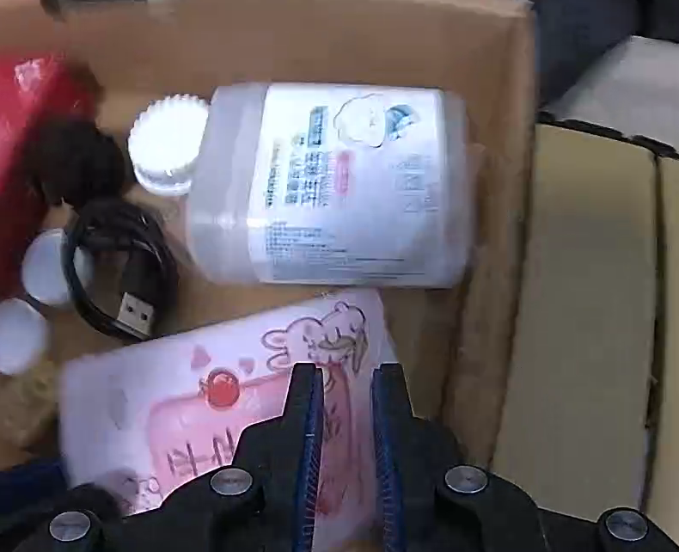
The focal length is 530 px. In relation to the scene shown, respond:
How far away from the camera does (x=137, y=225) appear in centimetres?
18.0

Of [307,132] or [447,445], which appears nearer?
[447,445]

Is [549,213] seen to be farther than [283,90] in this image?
Yes

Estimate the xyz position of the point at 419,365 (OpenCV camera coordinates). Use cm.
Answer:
(2.5, 2.8, 16.4)

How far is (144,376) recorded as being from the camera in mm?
149

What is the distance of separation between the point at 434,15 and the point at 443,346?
103mm

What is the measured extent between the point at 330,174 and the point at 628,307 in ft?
0.383

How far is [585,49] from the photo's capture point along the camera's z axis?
0.177 meters

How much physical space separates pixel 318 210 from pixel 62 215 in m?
0.127

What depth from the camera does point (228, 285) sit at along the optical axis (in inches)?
7.15

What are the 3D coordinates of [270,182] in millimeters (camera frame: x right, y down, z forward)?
(-19, -26, 146)

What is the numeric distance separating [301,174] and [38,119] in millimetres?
126

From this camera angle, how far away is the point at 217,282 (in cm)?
16.8

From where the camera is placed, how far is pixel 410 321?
16.9 cm

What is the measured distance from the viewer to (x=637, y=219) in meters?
0.183

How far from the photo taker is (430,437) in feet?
0.302

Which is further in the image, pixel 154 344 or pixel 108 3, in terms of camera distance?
pixel 108 3

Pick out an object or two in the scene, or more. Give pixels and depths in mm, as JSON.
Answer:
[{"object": "translucent plastic jug", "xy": [330, 184], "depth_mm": 144}]
